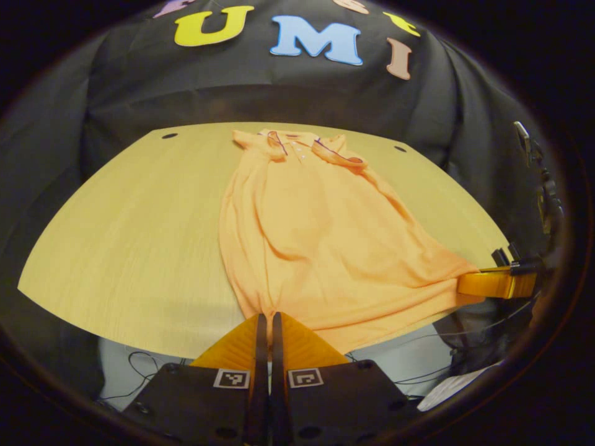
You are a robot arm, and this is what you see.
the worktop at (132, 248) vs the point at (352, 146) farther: the point at (352, 146)
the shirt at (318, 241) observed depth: 249 mm
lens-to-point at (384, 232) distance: 283 mm
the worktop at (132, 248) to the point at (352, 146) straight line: 655 mm
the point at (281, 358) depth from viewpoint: 82 mm
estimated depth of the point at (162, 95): 500 mm
